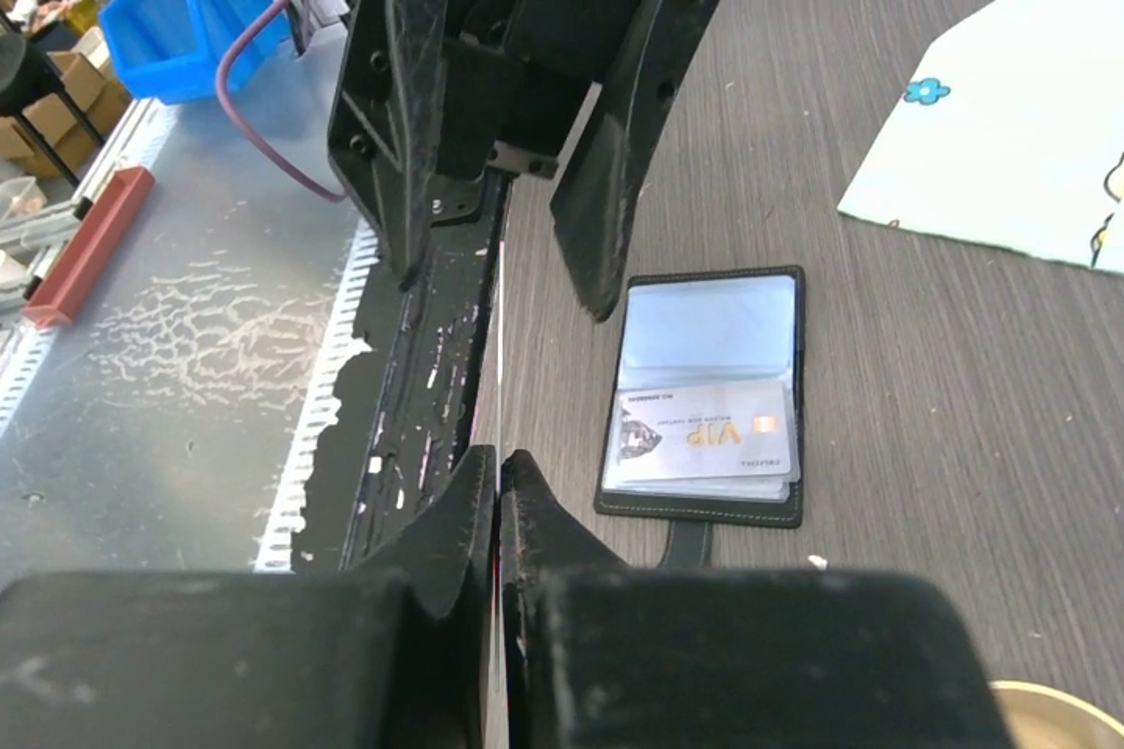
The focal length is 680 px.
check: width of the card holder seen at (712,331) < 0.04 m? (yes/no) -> no
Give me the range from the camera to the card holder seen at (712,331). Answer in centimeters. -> It's about 38.6 cm away.
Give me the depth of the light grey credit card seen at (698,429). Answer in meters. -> Close to 0.358 m.
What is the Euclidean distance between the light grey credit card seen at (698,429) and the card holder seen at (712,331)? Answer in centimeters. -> That's roughly 6.3 cm.
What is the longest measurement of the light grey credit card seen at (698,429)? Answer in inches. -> Best guess, 3.4 in.
